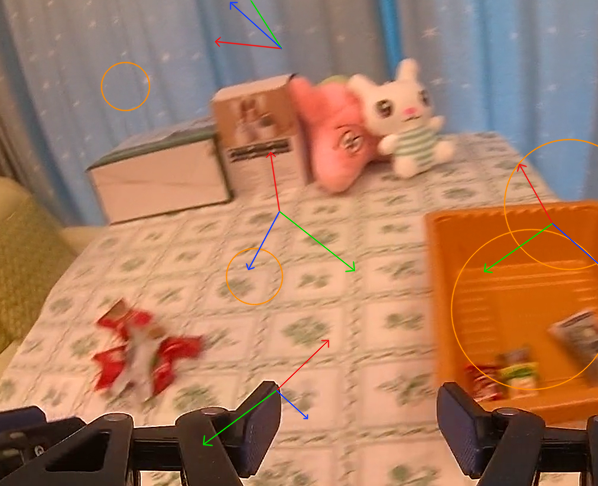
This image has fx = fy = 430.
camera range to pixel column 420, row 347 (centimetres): 39.0
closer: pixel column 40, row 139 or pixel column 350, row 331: pixel column 350, row 331
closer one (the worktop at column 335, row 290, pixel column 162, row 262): worktop at column 335, row 290
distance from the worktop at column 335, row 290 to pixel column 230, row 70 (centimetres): 77.0
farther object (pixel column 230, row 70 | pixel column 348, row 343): pixel column 230, row 70
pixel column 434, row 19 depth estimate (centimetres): 74.7
